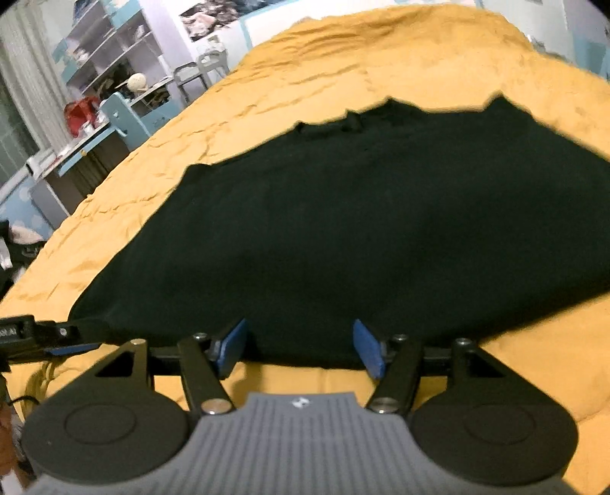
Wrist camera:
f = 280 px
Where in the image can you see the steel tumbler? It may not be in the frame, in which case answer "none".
none

